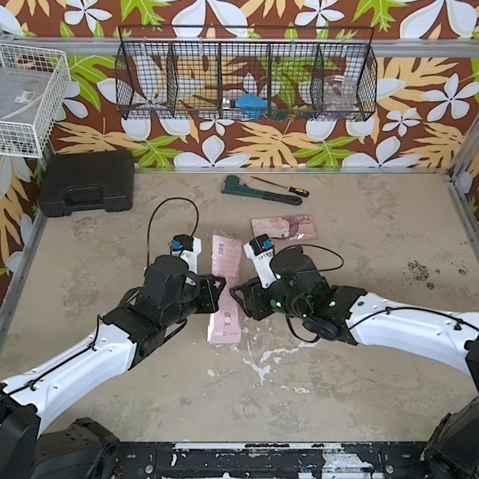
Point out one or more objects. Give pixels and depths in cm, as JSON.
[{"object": "black base rail", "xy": [95, 471], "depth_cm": 65.0}, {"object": "yellow black screwdriver", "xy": [297, 191], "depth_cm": 117.2}, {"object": "green pipe wrench", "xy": [232, 185], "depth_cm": 118.2}, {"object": "black plastic tool case", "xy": [80, 180], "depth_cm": 119.6}]
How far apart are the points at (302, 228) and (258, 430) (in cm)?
50.0
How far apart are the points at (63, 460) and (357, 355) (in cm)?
59.5
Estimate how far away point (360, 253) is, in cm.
105.5
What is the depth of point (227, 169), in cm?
126.8
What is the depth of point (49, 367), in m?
0.499
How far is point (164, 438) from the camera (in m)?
0.796
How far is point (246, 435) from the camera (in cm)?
80.1
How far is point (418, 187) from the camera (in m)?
1.228
